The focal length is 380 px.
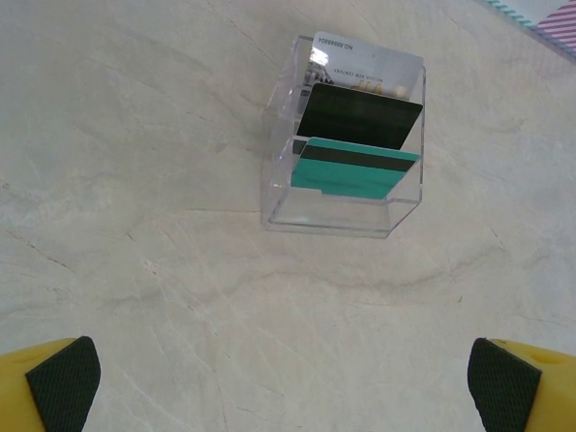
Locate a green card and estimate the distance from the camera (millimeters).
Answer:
(348, 170), 272 millimeters

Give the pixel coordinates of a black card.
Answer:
(358, 117)

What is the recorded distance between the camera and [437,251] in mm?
324

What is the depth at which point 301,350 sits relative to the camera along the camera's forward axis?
0.264 metres

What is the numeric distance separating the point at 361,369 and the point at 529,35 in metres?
0.423

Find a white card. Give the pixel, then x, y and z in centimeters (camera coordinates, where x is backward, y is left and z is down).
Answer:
(368,63), at (-26.0, -5.5, -10.4)

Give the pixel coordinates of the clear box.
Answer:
[277, 175]

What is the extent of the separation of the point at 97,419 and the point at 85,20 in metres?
0.260

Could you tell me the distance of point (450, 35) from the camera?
391mm

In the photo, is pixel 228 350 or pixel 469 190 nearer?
pixel 228 350

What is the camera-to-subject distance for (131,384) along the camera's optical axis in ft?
0.730

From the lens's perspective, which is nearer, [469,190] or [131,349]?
[131,349]

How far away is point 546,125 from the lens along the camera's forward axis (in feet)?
1.356

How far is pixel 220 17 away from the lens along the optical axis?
300 millimetres

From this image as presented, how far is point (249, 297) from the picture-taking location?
0.849 ft

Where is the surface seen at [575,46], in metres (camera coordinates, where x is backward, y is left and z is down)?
(-0.471, -0.354, -0.209)

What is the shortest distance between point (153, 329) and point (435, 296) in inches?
8.62

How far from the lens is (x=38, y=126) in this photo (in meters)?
0.235

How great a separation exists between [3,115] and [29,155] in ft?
0.097

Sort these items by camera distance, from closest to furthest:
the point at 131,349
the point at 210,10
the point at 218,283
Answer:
the point at 131,349 < the point at 218,283 < the point at 210,10

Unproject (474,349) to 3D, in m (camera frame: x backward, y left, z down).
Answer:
(-0.092, -0.045, 0.032)
